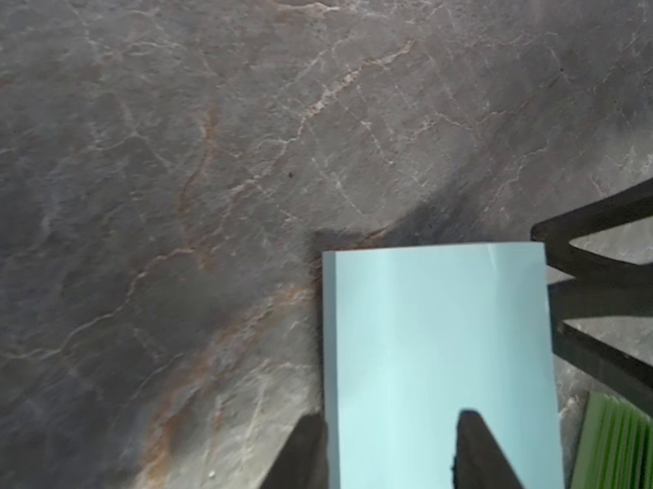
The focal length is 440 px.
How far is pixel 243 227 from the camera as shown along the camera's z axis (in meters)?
0.138

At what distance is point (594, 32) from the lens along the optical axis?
0.220 metres

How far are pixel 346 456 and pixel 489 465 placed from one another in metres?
0.070

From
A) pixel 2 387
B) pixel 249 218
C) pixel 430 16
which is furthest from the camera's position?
pixel 430 16

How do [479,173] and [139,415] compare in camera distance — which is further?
[479,173]

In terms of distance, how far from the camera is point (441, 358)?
14.8 centimetres

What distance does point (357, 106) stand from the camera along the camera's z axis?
0.511ft

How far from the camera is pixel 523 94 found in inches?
7.62

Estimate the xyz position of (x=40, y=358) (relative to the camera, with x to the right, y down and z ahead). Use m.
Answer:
(-0.067, 0.024, 0.119)

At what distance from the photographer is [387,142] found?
0.161 m

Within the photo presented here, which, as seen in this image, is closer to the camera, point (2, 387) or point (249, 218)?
point (2, 387)

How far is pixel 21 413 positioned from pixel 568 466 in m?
0.204

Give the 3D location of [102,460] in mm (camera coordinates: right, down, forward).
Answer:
(-54, 49, 124)

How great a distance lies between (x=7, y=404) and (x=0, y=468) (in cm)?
1.3

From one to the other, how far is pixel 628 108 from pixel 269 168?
222mm

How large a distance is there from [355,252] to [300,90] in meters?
0.055

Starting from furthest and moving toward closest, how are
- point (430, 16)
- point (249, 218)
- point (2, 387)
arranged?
point (430, 16)
point (249, 218)
point (2, 387)

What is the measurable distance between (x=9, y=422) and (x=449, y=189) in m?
0.147

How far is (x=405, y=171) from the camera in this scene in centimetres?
16.4

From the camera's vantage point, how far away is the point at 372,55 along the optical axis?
0.159 metres

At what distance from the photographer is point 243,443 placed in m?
0.138

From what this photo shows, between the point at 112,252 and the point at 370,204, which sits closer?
the point at 112,252

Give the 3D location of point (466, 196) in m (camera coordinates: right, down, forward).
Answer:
(0.059, -0.019, 0.176)
